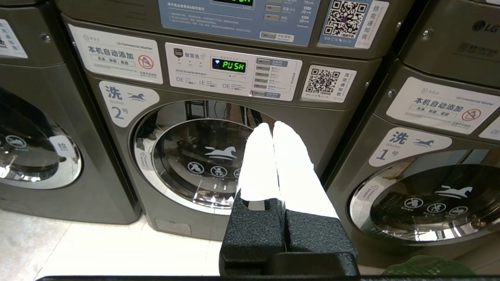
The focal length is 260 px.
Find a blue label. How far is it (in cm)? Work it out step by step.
Pixel: (270, 22)
Opposite edges: (161, 23), (314, 23)
Span in pixels = 314 - 161 = 153 px
Real span ~ 27.8 cm
Distance from the camera = focal length * real span / span in pixels = 260 * 27.8 / 153 = 47.2 cm
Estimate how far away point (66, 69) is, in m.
0.619
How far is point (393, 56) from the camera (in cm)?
53.3
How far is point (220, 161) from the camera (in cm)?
78.3
